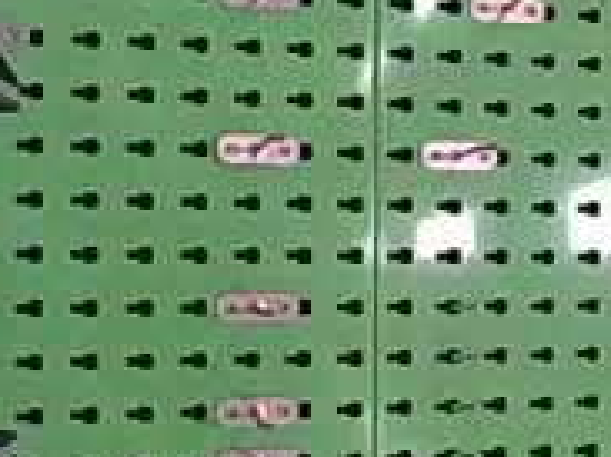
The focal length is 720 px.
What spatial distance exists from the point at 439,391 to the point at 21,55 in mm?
568

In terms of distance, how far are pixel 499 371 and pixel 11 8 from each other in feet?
2.122

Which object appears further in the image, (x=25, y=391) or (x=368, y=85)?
(x=368, y=85)

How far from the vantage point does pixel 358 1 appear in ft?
2.685

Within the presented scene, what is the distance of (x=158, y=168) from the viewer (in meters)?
0.764

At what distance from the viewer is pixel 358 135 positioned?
2.592 ft

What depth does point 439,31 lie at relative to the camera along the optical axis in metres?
0.806

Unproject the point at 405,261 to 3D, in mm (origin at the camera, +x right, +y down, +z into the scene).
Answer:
(114, 39, 814)

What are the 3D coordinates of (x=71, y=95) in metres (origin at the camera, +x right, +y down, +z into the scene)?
(-0.241, -0.137, 0.758)

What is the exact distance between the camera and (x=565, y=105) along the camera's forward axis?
0.819 meters

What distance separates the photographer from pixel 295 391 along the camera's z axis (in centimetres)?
77.0

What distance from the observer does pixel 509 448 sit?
793mm

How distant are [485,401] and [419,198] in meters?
0.243

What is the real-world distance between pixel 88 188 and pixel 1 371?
8.20 inches

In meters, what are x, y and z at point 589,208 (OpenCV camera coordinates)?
(0.330, -0.023, 0.829)

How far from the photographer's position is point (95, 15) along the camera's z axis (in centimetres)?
76.4

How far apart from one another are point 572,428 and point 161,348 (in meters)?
0.469

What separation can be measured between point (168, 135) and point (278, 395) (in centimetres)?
30.0

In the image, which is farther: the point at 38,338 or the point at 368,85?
the point at 368,85

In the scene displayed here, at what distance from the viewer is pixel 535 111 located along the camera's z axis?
0.826m
